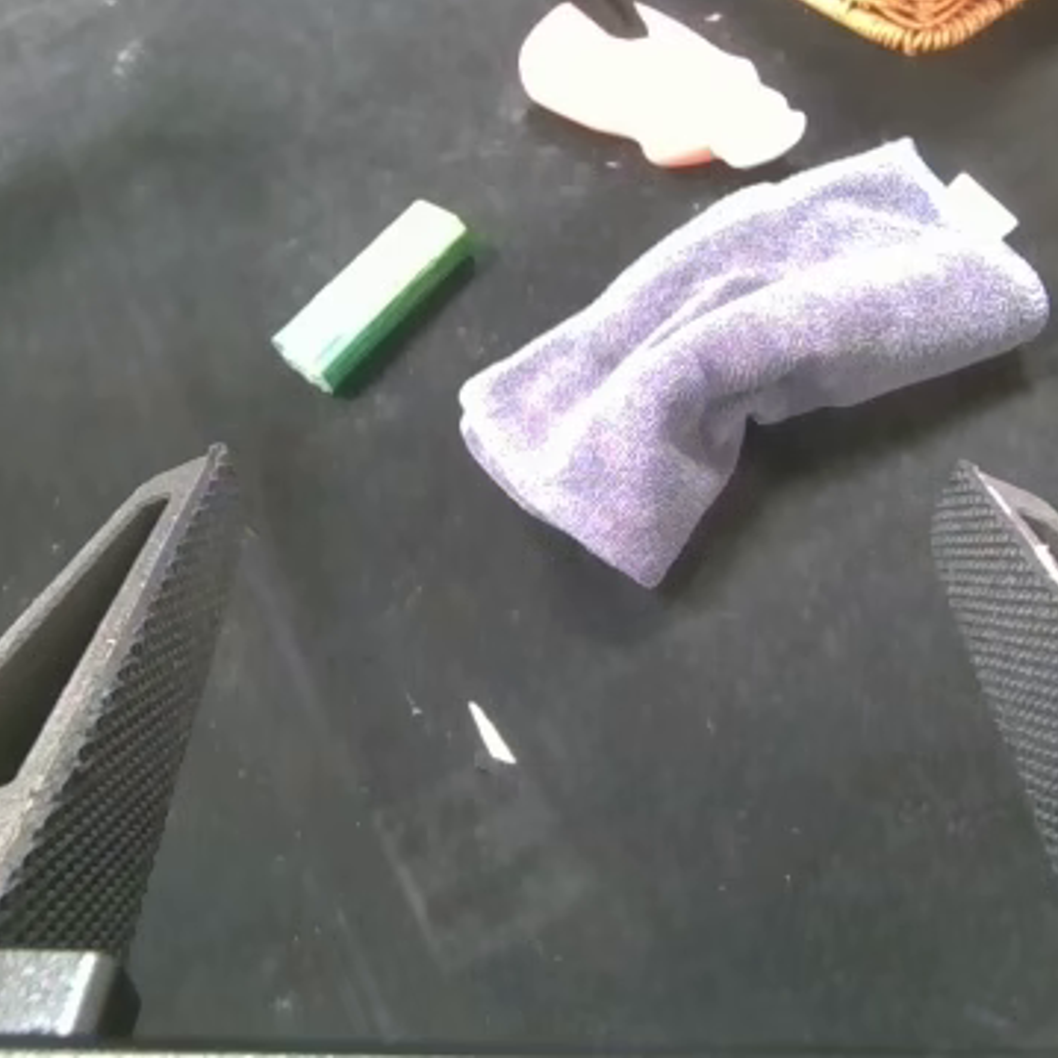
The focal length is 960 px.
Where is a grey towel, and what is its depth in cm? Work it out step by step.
Position in the image: (820, 296)
Edge pixels: (518, 502), (953, 218)
Apparent span = sqrt((953 - 518)**2 + (502 - 218)**2) = 520 px
Physical span ~ 15.9 cm
Depth = focal length * physical span / apparent span = 960 * 15.9 / 520 = 29.4 cm
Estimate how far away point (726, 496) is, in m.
0.299
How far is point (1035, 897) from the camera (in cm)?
22.8
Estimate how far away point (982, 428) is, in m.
0.288
